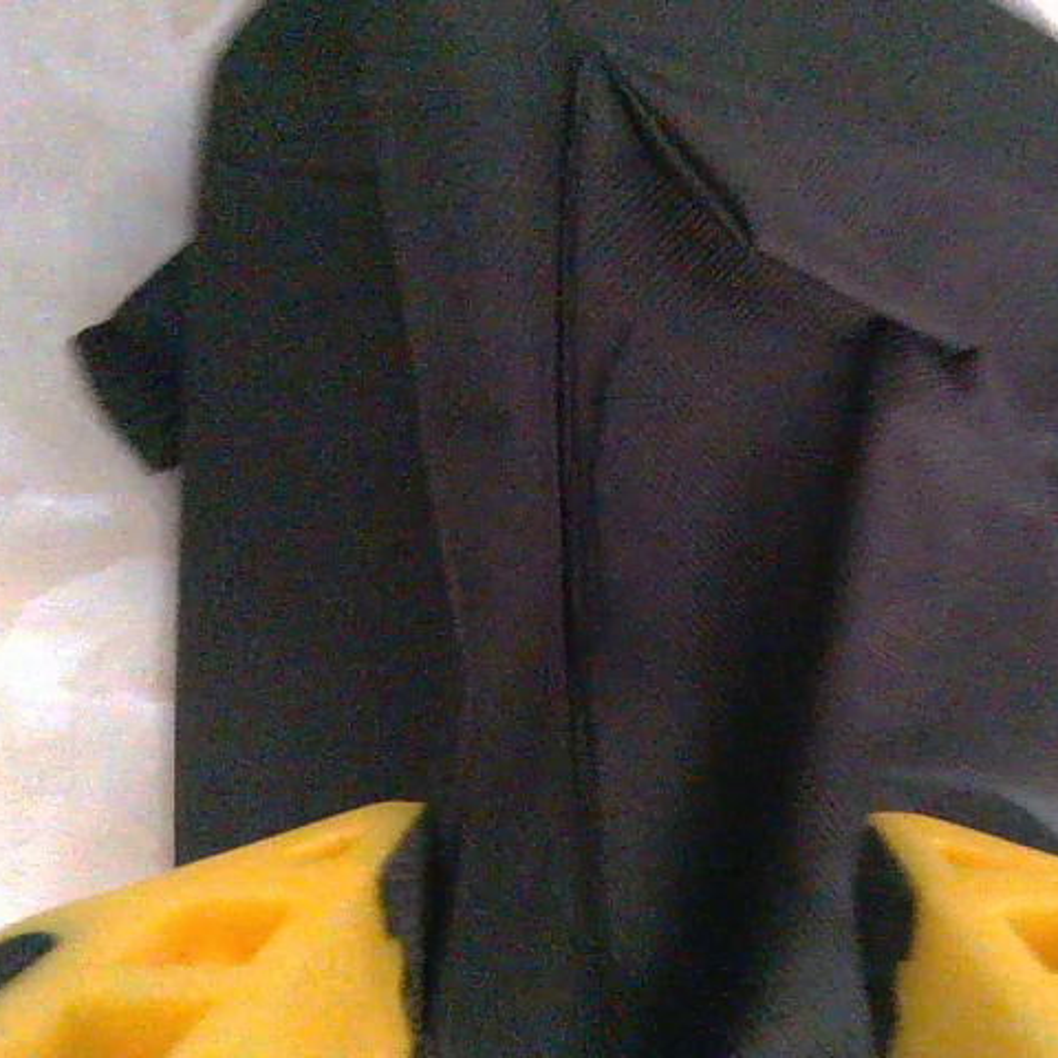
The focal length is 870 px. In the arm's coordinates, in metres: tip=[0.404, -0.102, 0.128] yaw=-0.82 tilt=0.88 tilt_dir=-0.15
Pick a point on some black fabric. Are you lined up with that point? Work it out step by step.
Black fabric: pixel (732, 419)
Spot straight below the gripper: (310, 733)
Offset right in the picture ≈ 0.086 m
Offset up in the picture ≈ 0.066 m
Picture right, in the arm's axes = (cos(yaw), sin(yaw)) = (cos(-0.82), sin(-0.82)) = (0.682, -0.731)
Picture up, in the arm's axes = (-sin(yaw), cos(yaw)) = (0.731, 0.682)
Move = offset right · picture right + offset up · picture up = 0.086 · (0.682, -0.731) + 0.066 · (0.731, 0.682) = (0.107, -0.018) m
Target = tip + move = (0.404, -0.102) + (0.107, -0.018) = (0.511, -0.120) m
Length of the move = √(0.107² + (-0.018)²) = 0.109 m
Lined up (within 0.02 m)? 0.109 ≥ 0.02, so no
